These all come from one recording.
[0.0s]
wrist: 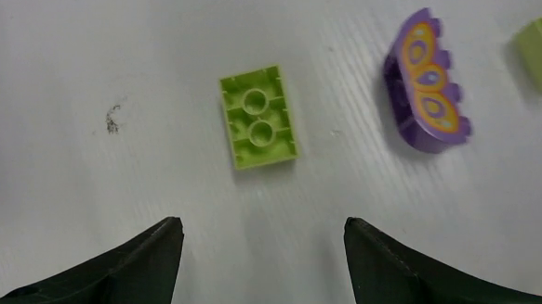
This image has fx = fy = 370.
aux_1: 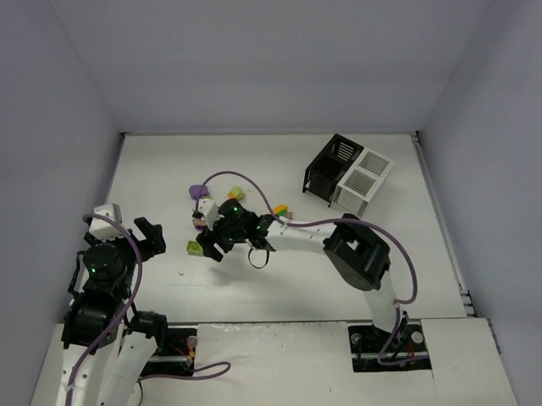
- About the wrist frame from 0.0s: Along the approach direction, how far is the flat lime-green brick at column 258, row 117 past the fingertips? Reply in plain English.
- The forward distance from the fingertips along the tool axis to the flat lime-green brick at column 258, row 117 is 56 mm.
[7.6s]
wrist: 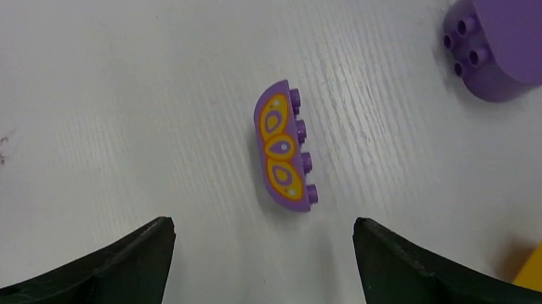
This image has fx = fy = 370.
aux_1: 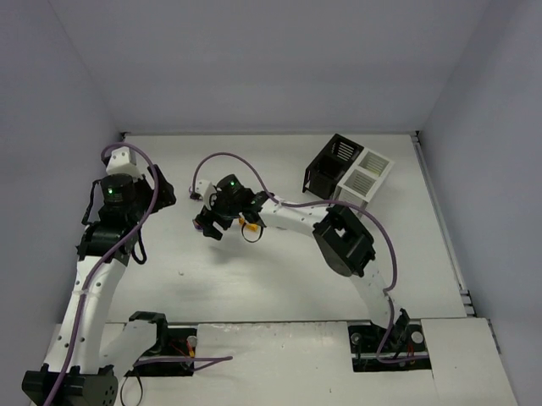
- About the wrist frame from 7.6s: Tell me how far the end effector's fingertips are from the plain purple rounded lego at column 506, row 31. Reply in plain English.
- The separation between the fingertips and the plain purple rounded lego at column 506, row 31 measures 142 mm.
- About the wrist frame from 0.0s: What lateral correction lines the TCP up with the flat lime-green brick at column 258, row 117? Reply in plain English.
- The left-right offset of the flat lime-green brick at column 258, row 117 with respect to the end effector is 2 mm left.
